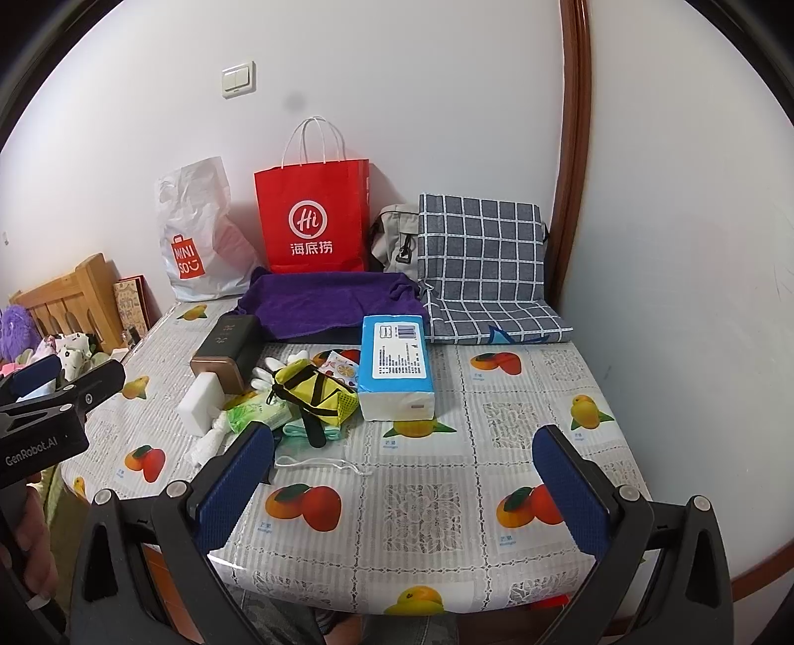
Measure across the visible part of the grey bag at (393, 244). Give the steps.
True span: about 14.6 cm
Edge pixels: (393, 272), (394, 204)
Span in the image = sqrt((394 - 393)^2 + (272 - 204)^2) = 68 px
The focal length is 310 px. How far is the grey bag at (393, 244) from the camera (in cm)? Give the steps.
Depth = focal length * true span / span in the image = 310 * 14.6 / 68 = 66.6 cm
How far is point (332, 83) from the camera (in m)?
0.498
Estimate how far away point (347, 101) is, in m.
0.529
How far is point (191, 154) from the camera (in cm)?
54.9
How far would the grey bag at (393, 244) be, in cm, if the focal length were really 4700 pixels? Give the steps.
Depth = focal length * true span / span in the image = 4700 * 14.6 / 68 = 1009.1 cm
